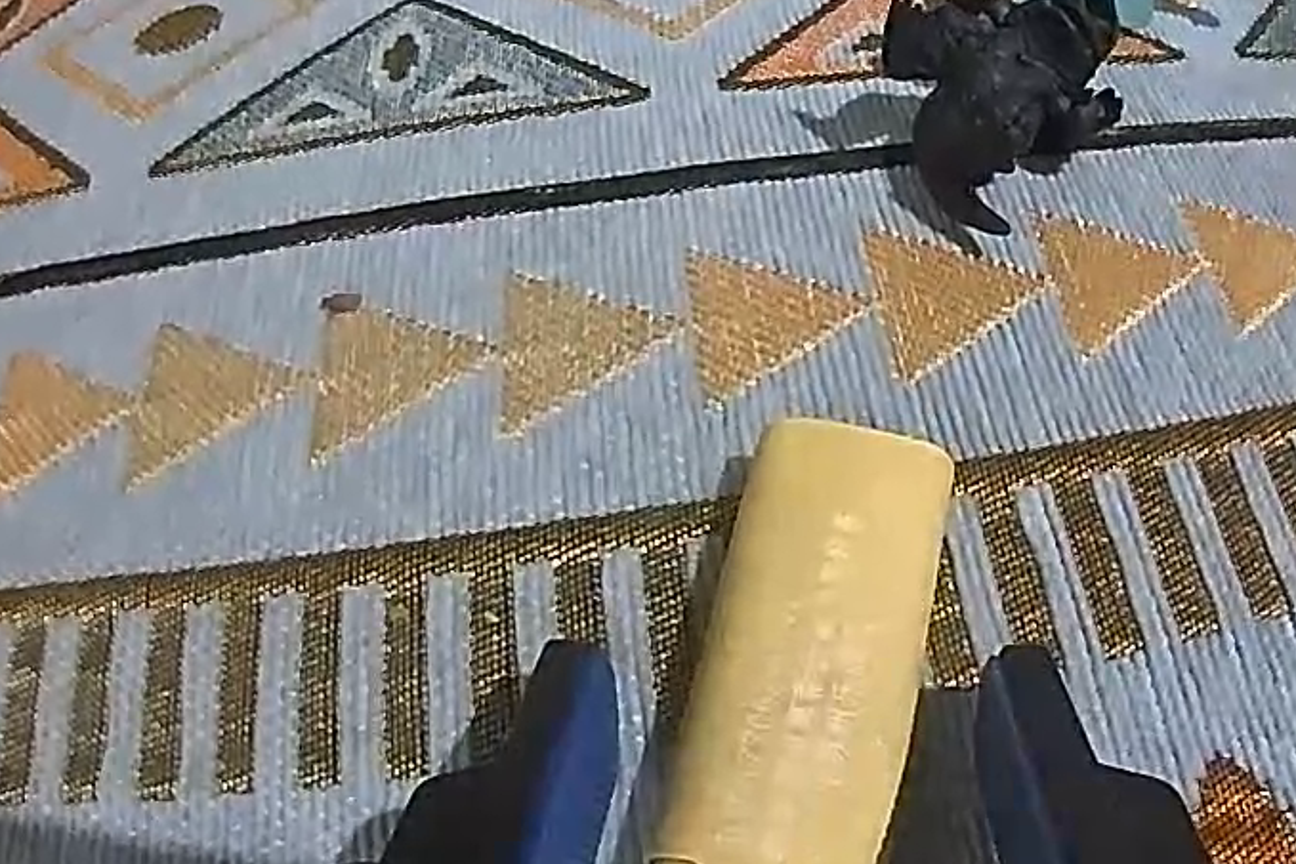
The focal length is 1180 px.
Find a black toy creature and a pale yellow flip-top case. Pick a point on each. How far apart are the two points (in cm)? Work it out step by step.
Black toy creature: at (1003, 86), depth ≈ 17.5 cm
Pale yellow flip-top case: at (793, 754), depth ≈ 11.6 cm
Difference across the image ≈ 8.9 cm
Depth difference = 17.5 − 11.6 = 5.9 cm
Total distance = √(difference across the image² + depth difference²) = √(8.9² + 5.9²) = 10.7 cm
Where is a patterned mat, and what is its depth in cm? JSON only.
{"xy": [344, 229], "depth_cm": 17.2}
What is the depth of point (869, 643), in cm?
12.3
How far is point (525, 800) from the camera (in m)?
0.09
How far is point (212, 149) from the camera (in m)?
0.18
